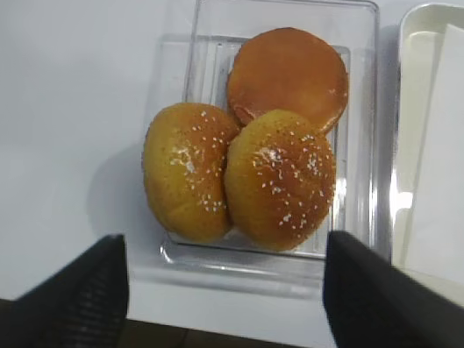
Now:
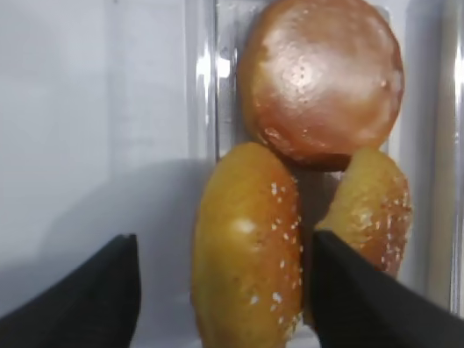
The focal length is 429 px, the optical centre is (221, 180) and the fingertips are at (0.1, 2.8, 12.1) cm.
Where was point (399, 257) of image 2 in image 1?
[298, 177]
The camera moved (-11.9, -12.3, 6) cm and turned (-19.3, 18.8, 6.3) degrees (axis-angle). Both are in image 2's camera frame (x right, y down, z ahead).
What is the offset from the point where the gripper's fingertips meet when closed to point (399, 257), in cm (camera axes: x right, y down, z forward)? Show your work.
In image 1: (298, 177)
Lens distortion: small
Corrected for the turn = (298, 177) rotated by (19.3, -18.8, -6.3) degrees = (146, 25)
Parallax in x = 146 - 399 = -253 px
Pixels from centre = 146 - 221 = -75 px
Depth = (focal length * move right - pixels from centre * move ahead) / parallax = (429 * (-11.9) - (-75) * 6) / (-253) = (-5105.1 - (-450)) / (-253) = -4655.1 / (-253) = 18.4 cm
Right of the camera = (x - centre x) * depth / focal length = (399 - 221) * 18.4 / 429 = 7.6 cm
Down from the camera = (y - centre y) * depth / focal length = (257 - 180) * 18.4 / 429 = 3.3 cm
From the fingertips = (right, down, depth) - fingertips = (7.6, 3.3, 18.4) - (0.1, 2.8, 12.1) = (7.5, 0.5, 6.3) cm
Would the fingertips close on that exact spot? no
